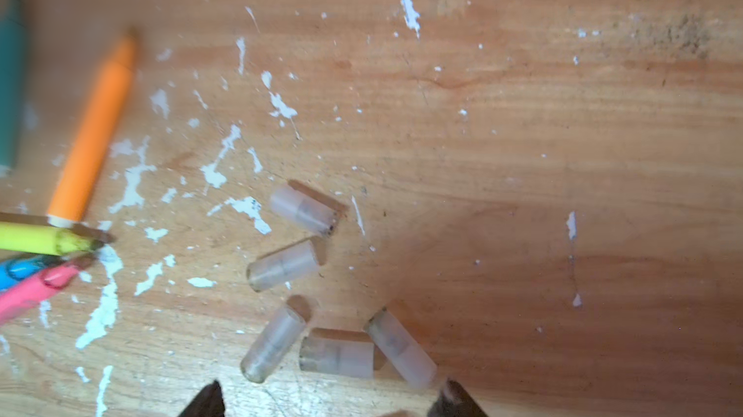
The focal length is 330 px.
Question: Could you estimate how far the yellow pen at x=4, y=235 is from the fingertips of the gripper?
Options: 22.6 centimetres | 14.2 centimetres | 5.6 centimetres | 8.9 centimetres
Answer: 22.6 centimetres

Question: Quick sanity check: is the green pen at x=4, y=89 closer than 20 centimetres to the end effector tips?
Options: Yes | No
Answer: No

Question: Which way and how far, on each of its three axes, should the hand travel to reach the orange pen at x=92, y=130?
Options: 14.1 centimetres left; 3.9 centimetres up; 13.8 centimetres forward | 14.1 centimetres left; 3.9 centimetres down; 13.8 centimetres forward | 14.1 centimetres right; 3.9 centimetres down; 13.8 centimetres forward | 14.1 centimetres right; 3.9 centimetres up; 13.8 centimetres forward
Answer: 14.1 centimetres left; 3.9 centimetres up; 13.8 centimetres forward

